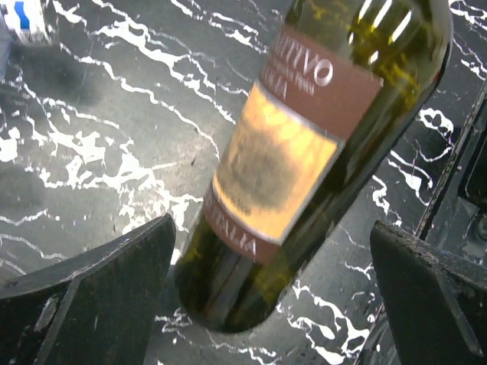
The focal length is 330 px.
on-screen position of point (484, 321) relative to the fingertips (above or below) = below
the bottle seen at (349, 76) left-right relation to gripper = right
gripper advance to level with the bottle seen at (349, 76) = 2.9 centimetres
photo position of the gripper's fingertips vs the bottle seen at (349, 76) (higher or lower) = lower
